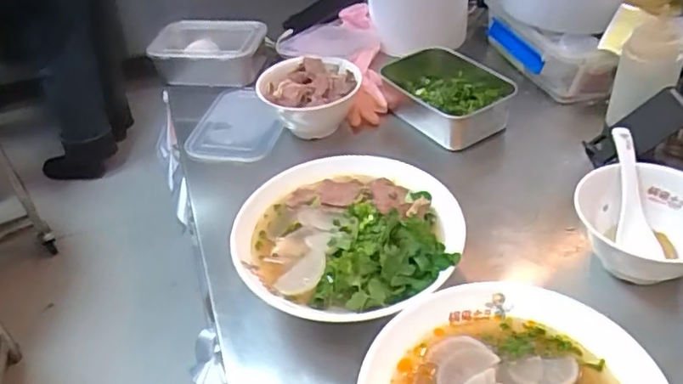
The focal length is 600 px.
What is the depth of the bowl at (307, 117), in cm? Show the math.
Endpoints: (255, 85), (361, 85)
Actual size ≈ 15.4 cm
Apparent size = 361 − 255 = 106 px
Depth = focal length × actual size ÷ apparent size = 600 × 15.4 ÷ 106 = 87.2 cm
